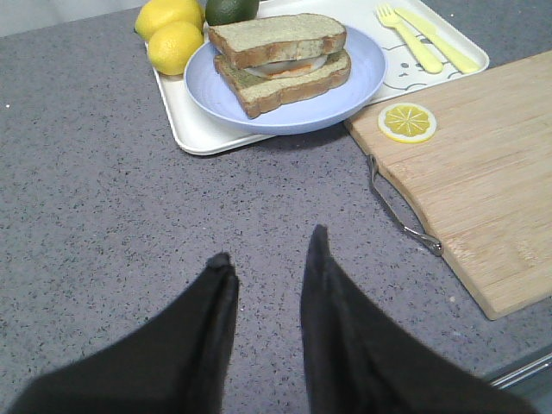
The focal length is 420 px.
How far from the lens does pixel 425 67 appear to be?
50.4 centimetres

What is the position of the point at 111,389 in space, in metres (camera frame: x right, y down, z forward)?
(-0.022, 0.027, 0.056)

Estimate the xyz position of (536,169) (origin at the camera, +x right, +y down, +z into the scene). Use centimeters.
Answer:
(23.3, -1.7, 38.3)

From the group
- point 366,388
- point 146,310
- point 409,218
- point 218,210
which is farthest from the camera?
point 218,210

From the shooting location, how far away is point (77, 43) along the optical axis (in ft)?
1.96

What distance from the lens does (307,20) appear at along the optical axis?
1.618ft

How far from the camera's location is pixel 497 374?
0.979 feet

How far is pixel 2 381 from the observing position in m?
0.30

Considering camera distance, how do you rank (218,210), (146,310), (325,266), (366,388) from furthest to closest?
(218,210) > (146,310) > (325,266) > (366,388)

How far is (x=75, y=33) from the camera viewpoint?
0.61 m

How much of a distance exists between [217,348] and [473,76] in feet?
1.56

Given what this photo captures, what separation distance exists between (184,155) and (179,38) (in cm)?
15.2

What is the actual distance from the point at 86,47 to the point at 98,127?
0.577 feet

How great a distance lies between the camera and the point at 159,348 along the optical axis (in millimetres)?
69

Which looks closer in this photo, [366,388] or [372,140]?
[366,388]

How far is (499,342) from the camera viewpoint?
0.30 m

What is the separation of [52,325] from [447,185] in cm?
34.6

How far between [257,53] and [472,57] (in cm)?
27.1

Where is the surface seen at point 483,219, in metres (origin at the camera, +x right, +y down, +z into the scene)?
(0.170, 0.026, 0.351)

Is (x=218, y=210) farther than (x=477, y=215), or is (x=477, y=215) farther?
(x=218, y=210)

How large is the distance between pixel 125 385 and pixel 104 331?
0.988ft

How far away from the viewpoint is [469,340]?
306 millimetres

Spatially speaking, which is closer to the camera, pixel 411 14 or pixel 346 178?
pixel 346 178
